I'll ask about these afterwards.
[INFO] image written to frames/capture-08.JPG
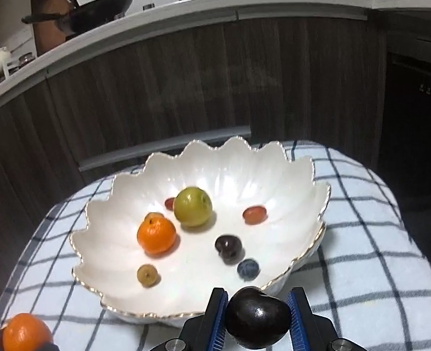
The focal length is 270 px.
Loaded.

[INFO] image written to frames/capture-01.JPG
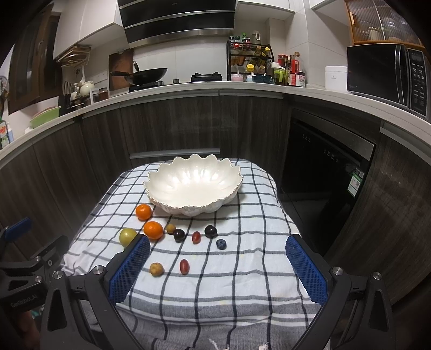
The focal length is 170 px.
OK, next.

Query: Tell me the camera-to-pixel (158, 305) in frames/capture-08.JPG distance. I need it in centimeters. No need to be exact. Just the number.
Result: 23
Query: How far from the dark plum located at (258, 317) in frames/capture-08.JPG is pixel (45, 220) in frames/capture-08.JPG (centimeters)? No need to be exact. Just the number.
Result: 48
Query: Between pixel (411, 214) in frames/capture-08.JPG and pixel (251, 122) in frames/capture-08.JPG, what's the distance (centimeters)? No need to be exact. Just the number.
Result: 53
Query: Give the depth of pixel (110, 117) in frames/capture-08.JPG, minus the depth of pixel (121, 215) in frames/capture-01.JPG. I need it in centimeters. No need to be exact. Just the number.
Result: 34
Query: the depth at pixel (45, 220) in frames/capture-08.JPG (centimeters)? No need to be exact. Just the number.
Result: 43
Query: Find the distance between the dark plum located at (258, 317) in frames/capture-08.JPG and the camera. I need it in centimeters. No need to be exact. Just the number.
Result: 9
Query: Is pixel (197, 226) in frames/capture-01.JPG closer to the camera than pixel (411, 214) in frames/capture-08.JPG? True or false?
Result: True.
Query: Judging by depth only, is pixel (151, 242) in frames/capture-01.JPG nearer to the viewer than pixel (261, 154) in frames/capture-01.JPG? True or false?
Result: True.
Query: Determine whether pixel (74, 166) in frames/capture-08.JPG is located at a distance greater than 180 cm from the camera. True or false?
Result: False.
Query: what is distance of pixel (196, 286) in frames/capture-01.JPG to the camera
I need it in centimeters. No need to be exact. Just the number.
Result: 25
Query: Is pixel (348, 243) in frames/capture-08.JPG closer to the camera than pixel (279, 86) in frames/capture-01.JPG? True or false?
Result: True.
